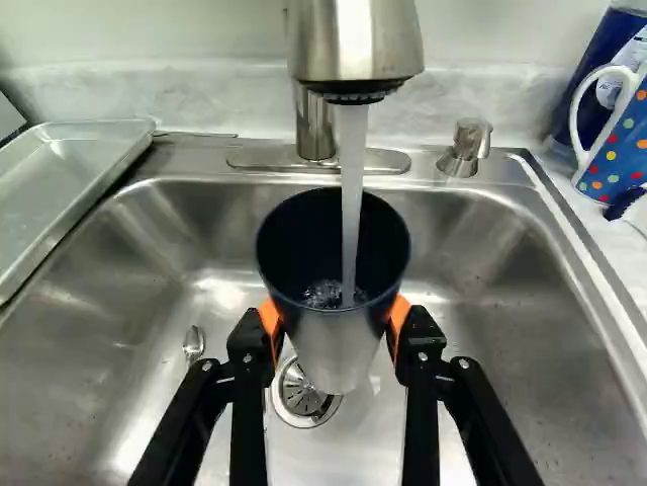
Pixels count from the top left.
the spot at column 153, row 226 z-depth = 14 in
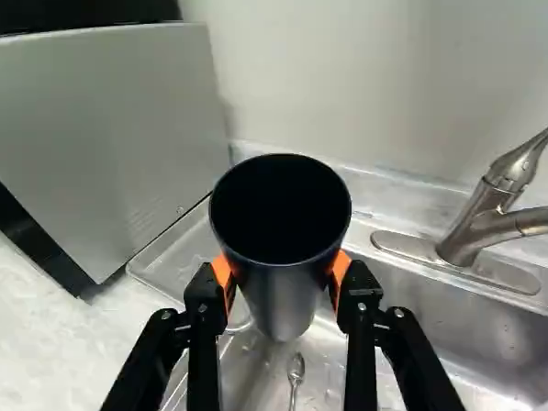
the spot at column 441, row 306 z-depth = 14 in
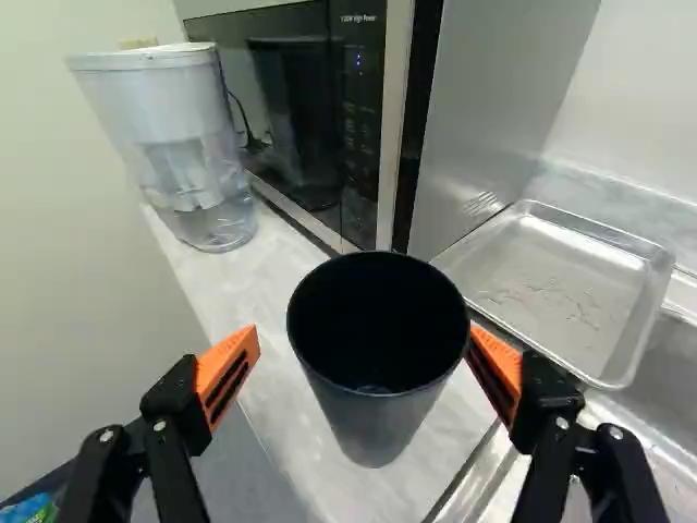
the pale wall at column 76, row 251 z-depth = 23 in
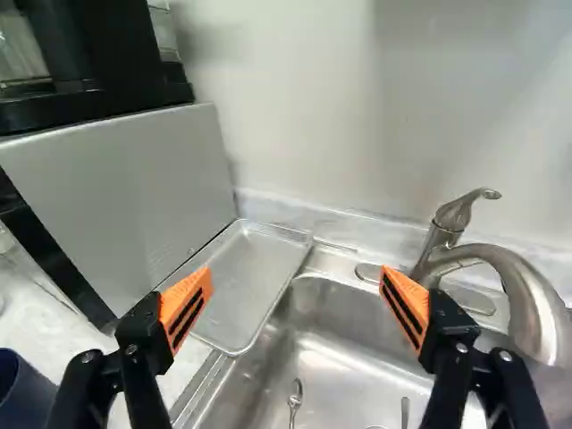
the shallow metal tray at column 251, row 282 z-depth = 18 in
